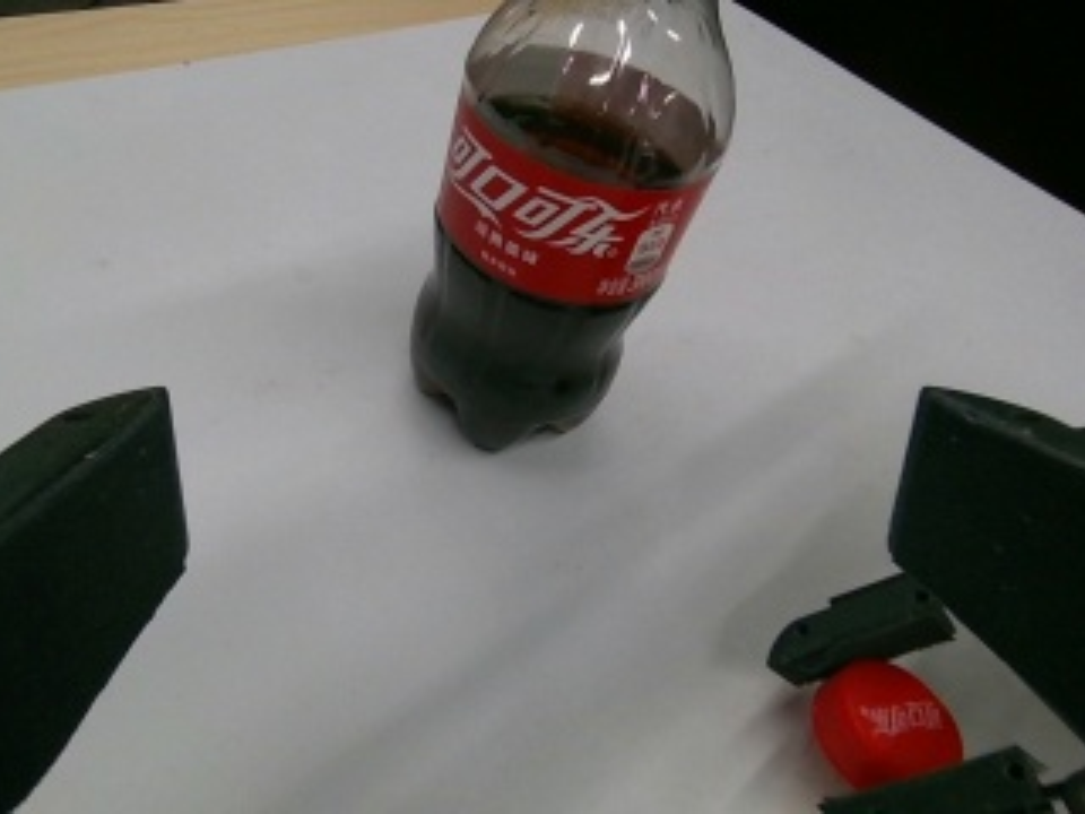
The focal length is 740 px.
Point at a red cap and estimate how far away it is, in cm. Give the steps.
Pixel: (886, 727)
Edge pixels: (819, 738), (939, 702)
Size in the image = sqrt((939 - 819)^2 + (738 - 702)^2) = 125 px
Real size ≈ 2.8 cm
Distance = focal length * real size / size in the image = 740 * 2.8 / 125 = 16.6 cm
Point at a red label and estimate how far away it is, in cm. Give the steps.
Pixel: (574, 239)
Edge pixels: (445, 178), (670, 254)
Size in the image = sqrt((670 - 445)^2 + (254 - 178)^2) = 237 px
Real size ≈ 5.5 cm
Distance = focal length * real size / size in the image = 740 * 5.5 / 237 = 17.2 cm
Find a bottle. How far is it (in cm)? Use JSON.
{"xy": [595, 100], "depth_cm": 14.6}
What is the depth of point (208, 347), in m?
0.224
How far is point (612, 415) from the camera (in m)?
0.244
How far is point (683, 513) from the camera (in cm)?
22.5
